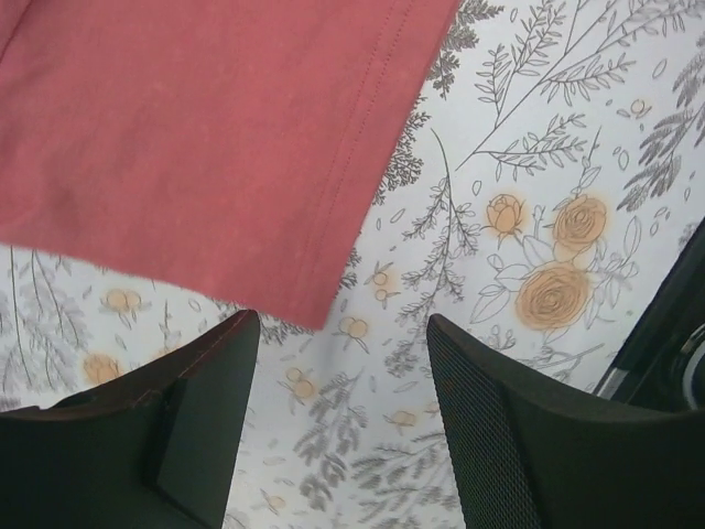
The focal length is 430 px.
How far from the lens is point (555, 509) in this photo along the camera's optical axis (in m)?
0.063

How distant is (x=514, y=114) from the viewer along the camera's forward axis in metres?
0.190

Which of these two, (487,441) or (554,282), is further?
(554,282)

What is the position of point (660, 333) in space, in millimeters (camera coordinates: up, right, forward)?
(-37, 179, 242)

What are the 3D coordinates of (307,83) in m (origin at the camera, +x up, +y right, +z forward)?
(0.077, -0.015, 0.179)

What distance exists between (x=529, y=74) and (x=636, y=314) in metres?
0.145

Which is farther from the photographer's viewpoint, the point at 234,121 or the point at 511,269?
the point at 511,269

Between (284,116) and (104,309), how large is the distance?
130 mm

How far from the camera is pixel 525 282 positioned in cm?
22.3

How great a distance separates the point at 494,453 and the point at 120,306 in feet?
0.630

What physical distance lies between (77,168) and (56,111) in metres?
0.023

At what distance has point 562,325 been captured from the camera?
235 mm

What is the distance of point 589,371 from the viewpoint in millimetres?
248

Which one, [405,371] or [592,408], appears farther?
[405,371]

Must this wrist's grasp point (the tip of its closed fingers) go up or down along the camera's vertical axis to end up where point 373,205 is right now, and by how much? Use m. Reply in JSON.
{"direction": "up", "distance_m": 0.047}

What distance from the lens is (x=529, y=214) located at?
0.208 meters

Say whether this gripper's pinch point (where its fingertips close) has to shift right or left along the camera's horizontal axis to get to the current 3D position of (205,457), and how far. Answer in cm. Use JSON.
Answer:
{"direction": "left", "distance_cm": 3.0}

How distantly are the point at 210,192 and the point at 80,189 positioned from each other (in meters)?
0.057

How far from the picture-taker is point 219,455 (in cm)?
10.7

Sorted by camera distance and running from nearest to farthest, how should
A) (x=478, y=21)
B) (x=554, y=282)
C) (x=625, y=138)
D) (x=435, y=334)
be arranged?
(x=435, y=334) → (x=478, y=21) → (x=625, y=138) → (x=554, y=282)

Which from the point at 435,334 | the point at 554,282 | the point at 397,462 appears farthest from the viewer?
the point at 397,462

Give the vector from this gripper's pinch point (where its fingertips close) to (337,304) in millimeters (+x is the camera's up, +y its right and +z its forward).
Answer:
(0, -2, 71)

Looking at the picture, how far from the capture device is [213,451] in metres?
0.102

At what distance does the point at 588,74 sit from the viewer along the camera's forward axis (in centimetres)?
18.5

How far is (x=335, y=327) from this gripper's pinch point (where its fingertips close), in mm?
77

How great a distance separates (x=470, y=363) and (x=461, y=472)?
3.0 cm

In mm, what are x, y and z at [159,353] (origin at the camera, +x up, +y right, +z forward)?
(-44, -96, 225)
